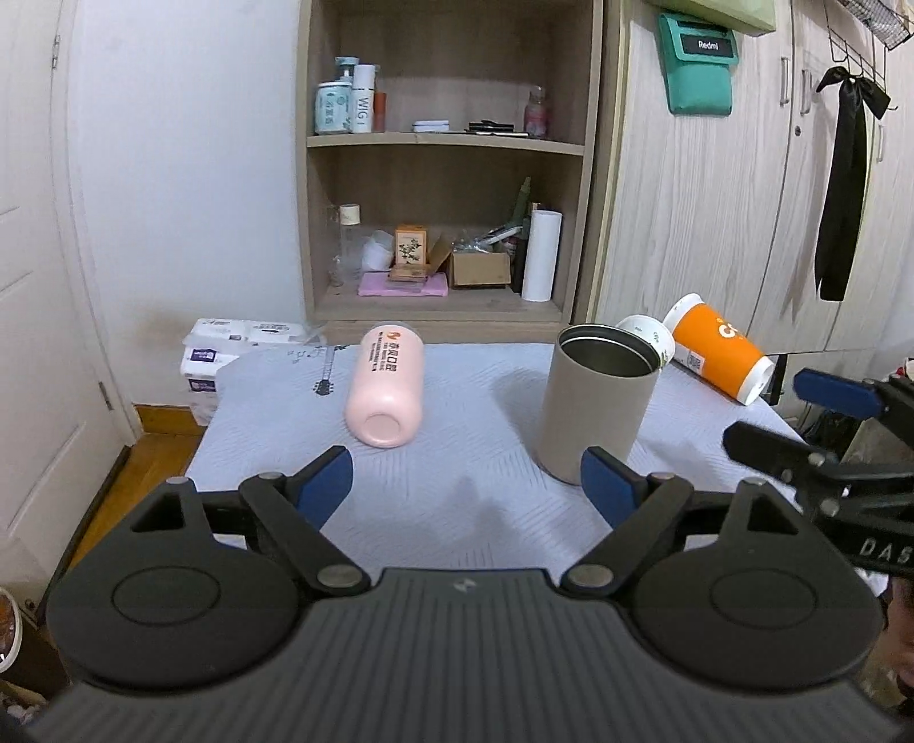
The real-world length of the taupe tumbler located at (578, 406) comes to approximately 5 in.
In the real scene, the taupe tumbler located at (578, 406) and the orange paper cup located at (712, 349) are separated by 10 in, point to point.
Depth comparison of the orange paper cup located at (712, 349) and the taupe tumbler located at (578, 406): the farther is the orange paper cup.
